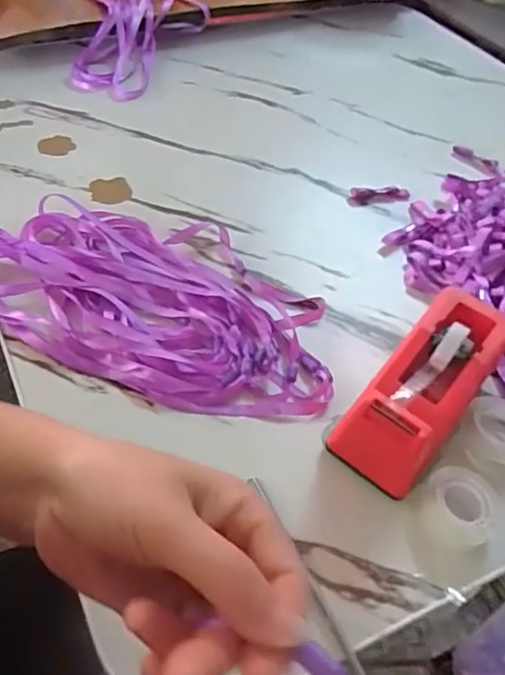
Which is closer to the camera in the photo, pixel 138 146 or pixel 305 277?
pixel 305 277

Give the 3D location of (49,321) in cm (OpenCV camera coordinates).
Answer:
(-16.5, -1.3, 45.8)

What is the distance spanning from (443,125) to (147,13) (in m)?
0.472

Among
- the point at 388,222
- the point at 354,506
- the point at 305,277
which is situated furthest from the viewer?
the point at 388,222

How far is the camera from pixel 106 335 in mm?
451

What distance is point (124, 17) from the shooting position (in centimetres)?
79.2

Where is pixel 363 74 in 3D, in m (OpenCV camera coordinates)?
(0.161, -0.392, 0.883)

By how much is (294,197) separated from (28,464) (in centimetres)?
47.2

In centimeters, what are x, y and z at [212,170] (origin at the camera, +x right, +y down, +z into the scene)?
(-4.7, -18.6, 64.3)

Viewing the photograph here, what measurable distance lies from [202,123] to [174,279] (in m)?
0.321

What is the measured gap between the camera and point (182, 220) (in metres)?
0.580

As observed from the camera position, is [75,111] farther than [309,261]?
Yes

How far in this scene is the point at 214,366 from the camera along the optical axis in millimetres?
458

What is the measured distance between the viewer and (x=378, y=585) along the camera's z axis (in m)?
0.386

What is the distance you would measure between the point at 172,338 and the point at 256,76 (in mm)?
513

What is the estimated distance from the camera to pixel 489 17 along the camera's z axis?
6.735 feet

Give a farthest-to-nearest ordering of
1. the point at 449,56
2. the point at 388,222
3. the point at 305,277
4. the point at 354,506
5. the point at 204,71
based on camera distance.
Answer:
the point at 449,56 > the point at 204,71 > the point at 388,222 > the point at 305,277 > the point at 354,506

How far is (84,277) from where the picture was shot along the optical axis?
488 mm

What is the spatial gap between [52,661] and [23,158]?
1.585ft

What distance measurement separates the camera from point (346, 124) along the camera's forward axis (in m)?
0.746

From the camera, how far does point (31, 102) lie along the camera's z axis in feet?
2.231

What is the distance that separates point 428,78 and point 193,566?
90.1 centimetres
